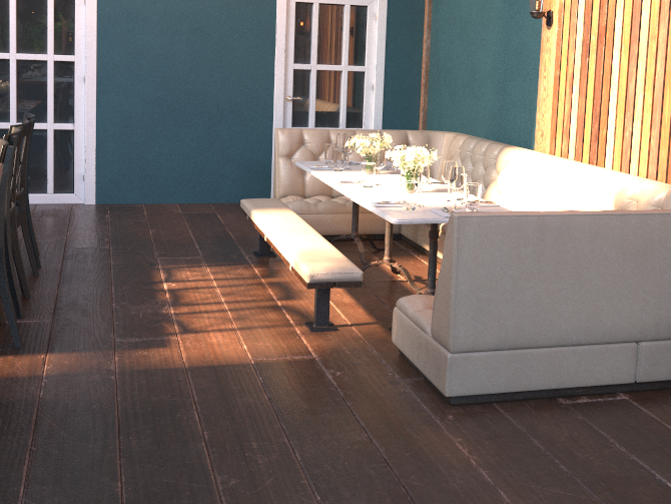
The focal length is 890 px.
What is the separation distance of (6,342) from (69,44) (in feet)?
14.3

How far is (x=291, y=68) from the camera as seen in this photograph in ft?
28.6

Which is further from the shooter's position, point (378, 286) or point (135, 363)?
point (378, 286)

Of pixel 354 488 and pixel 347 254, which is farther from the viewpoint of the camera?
pixel 347 254

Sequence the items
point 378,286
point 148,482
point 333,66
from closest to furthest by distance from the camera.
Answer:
point 148,482 → point 378,286 → point 333,66

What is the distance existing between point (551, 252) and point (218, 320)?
2031 mm

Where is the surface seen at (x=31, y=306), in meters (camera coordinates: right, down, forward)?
(-1.76, 0.30, 5.24)

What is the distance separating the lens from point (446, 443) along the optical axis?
11.9 feet

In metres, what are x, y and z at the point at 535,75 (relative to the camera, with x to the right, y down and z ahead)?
(1.56, -1.37, 6.77)

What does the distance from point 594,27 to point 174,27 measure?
4.19m

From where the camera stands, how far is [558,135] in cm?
635

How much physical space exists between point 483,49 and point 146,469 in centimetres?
543

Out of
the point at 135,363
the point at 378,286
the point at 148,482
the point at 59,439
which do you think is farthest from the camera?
the point at 378,286

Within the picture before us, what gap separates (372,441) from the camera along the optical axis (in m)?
3.63

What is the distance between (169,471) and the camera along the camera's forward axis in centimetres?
332

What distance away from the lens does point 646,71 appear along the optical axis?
529 cm

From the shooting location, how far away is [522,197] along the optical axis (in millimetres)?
6339

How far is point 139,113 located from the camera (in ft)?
27.7

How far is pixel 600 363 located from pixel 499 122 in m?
3.70

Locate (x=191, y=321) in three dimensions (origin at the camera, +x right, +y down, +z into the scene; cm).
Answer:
(-80, 38, 506)

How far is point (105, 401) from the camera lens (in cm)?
393

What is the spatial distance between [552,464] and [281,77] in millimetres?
5970

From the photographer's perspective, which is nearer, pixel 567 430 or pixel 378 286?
pixel 567 430
